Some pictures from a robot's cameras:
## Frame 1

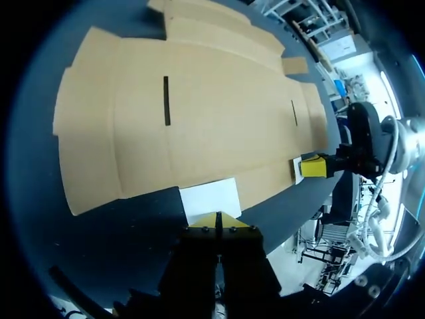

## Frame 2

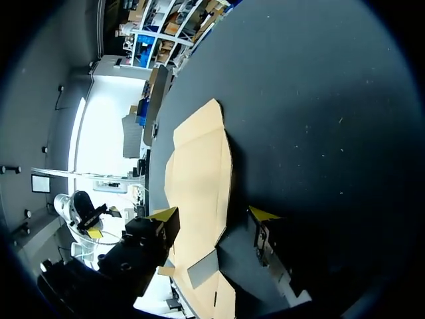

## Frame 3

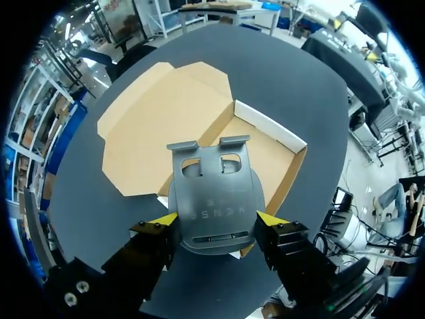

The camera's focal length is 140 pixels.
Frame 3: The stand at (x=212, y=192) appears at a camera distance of 10.6 cm.
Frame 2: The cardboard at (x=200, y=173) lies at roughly 19.3 cm from the camera.
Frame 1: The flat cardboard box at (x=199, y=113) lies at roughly 11.6 cm from the camera.
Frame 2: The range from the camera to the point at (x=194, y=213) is 19.8 cm.
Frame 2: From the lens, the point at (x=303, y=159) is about 7.5 cm away.
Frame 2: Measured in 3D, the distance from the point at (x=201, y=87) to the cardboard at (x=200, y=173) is 15.3 cm.
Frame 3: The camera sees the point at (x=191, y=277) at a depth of 18.0 cm.
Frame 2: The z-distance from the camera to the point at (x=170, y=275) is 27.4 cm.
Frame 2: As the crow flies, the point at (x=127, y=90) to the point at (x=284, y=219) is 388.0 cm.
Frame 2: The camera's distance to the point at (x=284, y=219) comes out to 7.5 cm.
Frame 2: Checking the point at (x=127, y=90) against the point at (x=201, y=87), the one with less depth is the point at (x=201, y=87).
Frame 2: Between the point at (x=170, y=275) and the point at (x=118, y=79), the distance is 391.1 cm.
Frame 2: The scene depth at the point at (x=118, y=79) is 245.2 cm.
